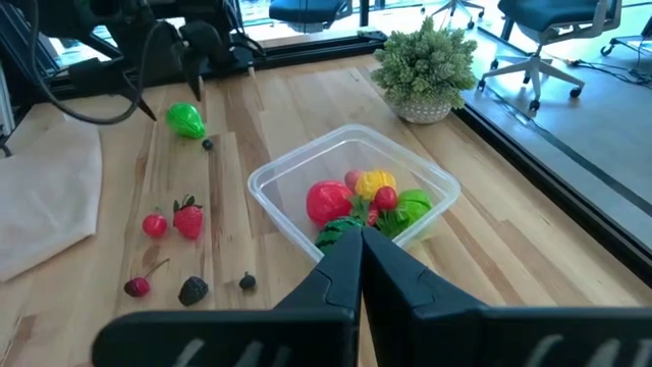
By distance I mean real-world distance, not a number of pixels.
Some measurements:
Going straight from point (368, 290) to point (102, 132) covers 62 cm.
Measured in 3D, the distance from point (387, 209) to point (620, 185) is 210 cm.
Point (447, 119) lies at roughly 55 cm from the camera.
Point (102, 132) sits 55 cm from the camera.
